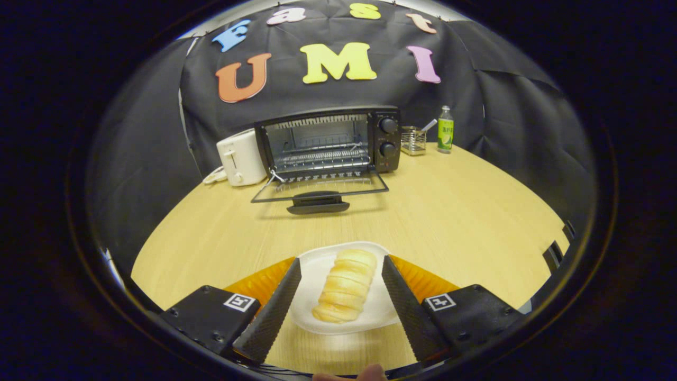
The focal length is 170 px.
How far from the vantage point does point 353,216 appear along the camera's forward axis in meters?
0.313

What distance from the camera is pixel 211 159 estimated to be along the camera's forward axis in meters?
0.718

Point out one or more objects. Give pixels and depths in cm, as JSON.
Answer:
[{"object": "white plate", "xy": [317, 275], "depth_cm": 19.7}, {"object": "boxy black oven", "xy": [328, 143], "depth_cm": 56.4}]

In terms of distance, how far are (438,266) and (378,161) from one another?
0.307 m

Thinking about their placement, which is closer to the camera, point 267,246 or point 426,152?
point 267,246

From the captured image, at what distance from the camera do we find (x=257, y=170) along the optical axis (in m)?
0.435

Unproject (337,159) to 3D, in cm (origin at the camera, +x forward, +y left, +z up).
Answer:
(45.6, 1.6, 10.4)

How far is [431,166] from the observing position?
47.5cm

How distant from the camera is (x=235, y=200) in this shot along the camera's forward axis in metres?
0.383

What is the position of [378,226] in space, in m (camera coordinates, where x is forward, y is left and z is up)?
(0.284, -0.061, -0.066)

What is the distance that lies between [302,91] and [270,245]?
750 millimetres

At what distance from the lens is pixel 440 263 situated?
0.196 metres

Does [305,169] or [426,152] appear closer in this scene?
[305,169]

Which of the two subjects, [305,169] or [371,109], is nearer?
[371,109]

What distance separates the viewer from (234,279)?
7.04 inches

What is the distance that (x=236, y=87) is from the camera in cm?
54.9

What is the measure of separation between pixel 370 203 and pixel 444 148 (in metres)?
0.454

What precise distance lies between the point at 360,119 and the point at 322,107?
437 millimetres
